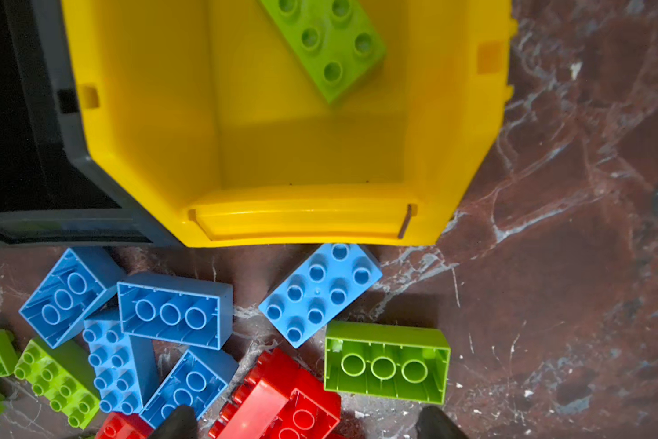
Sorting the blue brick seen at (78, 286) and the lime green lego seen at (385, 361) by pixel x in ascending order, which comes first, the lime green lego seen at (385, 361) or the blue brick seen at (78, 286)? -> the blue brick
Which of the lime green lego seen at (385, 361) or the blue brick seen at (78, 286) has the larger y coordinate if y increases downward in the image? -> the lime green lego
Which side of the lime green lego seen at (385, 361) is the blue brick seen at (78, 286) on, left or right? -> left
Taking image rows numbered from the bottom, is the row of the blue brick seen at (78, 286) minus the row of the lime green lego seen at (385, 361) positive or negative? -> positive
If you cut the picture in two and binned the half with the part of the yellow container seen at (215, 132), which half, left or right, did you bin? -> left
